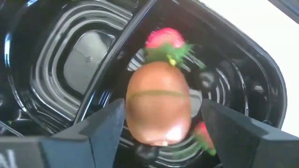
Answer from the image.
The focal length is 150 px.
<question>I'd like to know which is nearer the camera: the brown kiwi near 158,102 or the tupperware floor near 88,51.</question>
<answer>brown kiwi</answer>
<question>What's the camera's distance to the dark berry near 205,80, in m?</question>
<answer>0.150</answer>
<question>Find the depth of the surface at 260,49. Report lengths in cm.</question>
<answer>11.2</answer>
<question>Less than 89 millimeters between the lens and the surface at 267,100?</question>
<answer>nope</answer>
